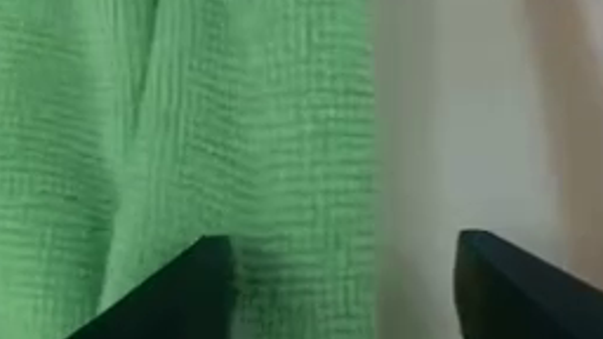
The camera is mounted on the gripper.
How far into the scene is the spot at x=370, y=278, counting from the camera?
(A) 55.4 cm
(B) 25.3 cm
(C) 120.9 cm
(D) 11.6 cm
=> D
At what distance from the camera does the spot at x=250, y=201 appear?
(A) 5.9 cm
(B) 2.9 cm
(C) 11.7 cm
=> C
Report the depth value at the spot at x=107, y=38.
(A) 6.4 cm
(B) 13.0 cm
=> B
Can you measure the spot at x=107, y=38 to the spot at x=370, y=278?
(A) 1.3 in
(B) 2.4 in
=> B
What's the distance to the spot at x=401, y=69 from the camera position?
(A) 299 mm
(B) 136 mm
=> B
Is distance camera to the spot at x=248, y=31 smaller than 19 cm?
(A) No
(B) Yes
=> B
